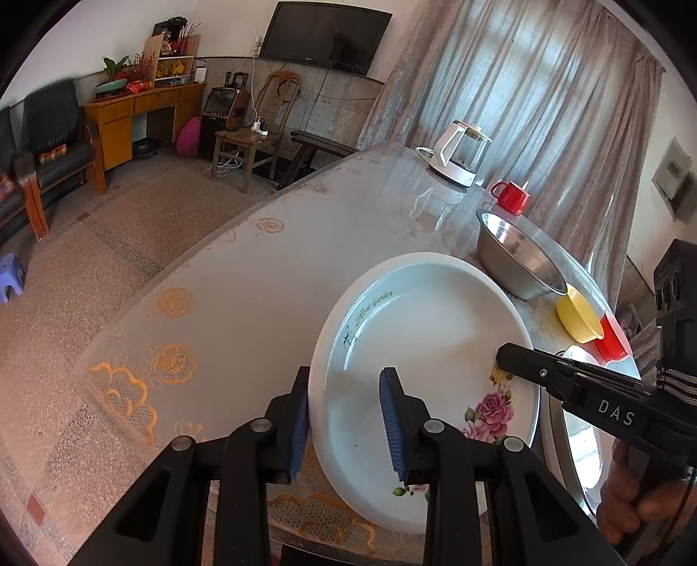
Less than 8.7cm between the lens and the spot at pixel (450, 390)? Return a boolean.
false
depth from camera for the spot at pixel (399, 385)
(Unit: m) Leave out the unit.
0.103
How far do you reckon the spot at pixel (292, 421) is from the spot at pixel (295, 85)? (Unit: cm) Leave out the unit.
232.0
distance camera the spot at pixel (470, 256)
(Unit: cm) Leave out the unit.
33.8
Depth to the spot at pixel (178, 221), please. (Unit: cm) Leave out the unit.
136.1
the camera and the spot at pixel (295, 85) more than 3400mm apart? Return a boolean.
false
